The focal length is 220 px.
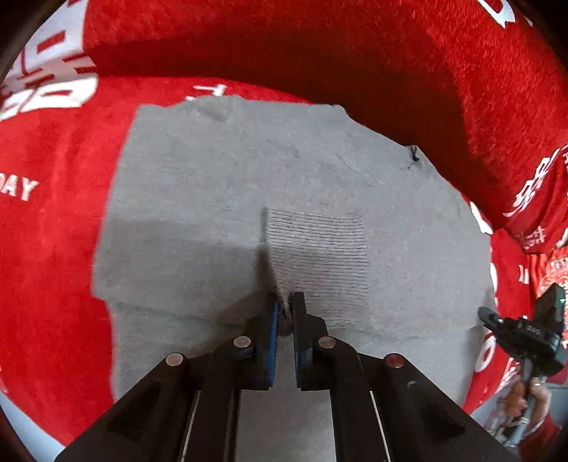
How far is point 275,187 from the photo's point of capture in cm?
15.6

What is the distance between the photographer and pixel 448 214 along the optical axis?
0.765 ft

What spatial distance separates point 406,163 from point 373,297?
179mm

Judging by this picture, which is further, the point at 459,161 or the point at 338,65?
the point at 459,161

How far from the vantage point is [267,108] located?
177mm

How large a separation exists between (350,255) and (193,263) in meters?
0.108

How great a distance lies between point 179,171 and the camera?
0.134 meters

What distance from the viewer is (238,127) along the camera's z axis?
16.0cm

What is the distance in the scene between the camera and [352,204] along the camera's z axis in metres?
0.174

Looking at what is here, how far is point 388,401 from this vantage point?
0.050 meters

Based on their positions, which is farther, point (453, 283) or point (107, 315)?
point (453, 283)

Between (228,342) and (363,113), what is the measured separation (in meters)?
0.257

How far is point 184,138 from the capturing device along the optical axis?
14.2 centimetres

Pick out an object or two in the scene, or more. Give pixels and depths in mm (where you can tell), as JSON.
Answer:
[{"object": "red blanket", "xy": [57, 248]}, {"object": "small dark thread", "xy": [413, 155]}, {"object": "grey garment", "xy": [220, 184], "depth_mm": 142}, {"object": "ribbed cuff", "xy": [318, 256], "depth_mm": 148}]

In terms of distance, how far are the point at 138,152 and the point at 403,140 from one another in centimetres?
29.3

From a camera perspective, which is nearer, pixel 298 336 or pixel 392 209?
pixel 298 336

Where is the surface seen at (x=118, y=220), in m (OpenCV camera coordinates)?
(-0.107, -0.013, 0.111)

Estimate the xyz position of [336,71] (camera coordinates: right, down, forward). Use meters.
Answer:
(0.050, -0.165, 0.164)
